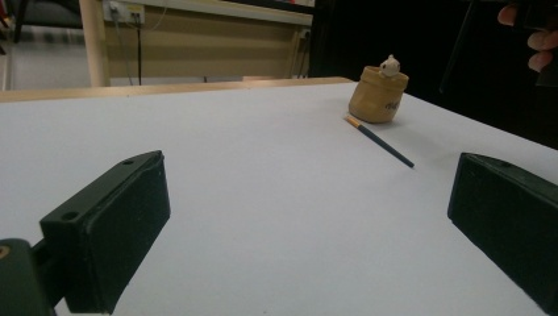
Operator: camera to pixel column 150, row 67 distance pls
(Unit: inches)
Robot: 59.1
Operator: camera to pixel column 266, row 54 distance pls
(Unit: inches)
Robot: 73.6
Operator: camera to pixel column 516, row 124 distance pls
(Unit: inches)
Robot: 34.0
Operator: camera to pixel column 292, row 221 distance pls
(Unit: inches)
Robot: 9.1
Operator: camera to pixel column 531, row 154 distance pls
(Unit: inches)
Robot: 18.1
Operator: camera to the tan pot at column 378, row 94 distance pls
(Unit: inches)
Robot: 17.4
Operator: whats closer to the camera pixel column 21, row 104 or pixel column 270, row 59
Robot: pixel column 21, row 104
